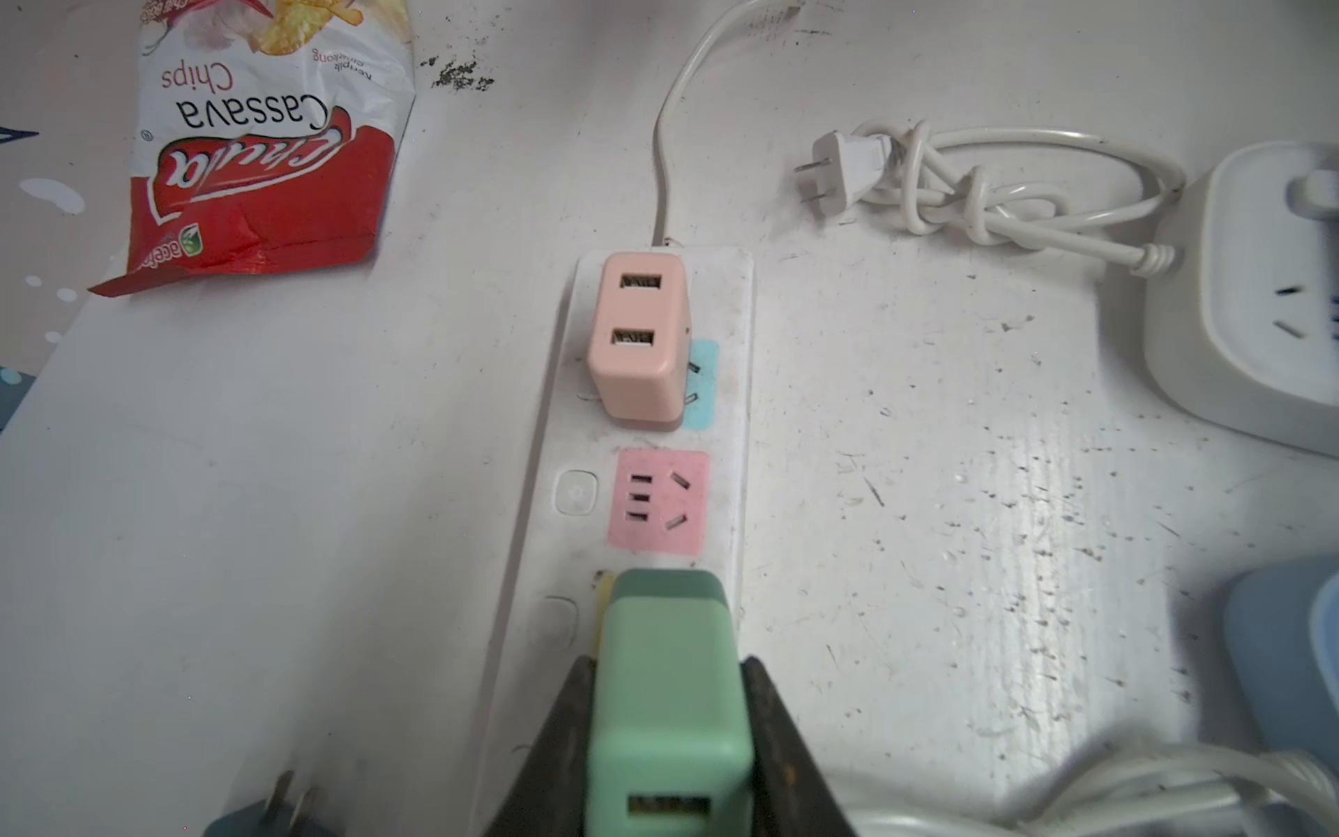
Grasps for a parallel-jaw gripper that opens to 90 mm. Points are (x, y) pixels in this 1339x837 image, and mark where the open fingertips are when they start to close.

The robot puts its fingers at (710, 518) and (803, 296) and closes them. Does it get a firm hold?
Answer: No

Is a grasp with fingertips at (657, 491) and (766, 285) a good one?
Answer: No

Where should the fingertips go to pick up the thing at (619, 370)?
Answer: [[562, 417], [739, 298]]

